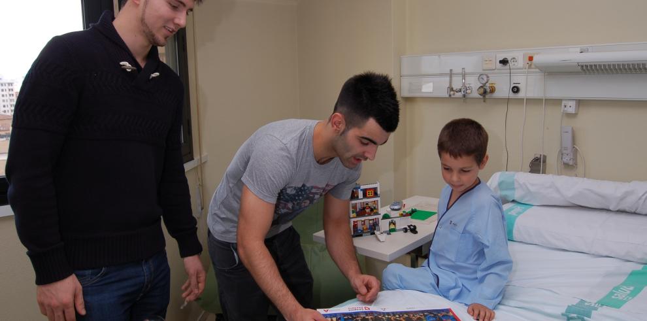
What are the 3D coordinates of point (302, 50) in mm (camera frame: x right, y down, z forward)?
(-145, -771, 3354)

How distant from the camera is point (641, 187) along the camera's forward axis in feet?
6.20

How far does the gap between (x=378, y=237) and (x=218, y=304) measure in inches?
40.8

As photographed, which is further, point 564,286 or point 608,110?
point 608,110

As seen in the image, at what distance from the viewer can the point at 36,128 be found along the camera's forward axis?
3.14 ft

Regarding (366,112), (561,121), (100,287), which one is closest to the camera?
(100,287)

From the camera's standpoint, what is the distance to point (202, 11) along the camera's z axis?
2.65 metres

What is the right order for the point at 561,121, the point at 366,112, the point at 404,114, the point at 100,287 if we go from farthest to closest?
the point at 404,114 > the point at 561,121 > the point at 366,112 > the point at 100,287

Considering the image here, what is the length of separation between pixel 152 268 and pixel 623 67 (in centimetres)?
198

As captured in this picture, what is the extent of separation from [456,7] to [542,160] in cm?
97

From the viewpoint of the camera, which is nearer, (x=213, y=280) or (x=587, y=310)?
(x=587, y=310)

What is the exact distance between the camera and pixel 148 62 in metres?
1.21

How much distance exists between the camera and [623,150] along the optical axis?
7.29 ft

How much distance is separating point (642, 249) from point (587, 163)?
0.74 meters

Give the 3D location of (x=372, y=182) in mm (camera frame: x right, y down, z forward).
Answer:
(318, 139, 3074)

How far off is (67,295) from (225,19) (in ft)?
6.98

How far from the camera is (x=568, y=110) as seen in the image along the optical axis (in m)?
2.29

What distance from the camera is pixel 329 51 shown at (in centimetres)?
320

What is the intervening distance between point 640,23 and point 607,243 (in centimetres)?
103

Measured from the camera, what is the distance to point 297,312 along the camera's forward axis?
4.15 ft

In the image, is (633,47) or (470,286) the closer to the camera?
(470,286)

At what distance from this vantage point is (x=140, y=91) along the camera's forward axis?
1172 millimetres

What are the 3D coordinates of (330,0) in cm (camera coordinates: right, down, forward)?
(4, -105, 313)
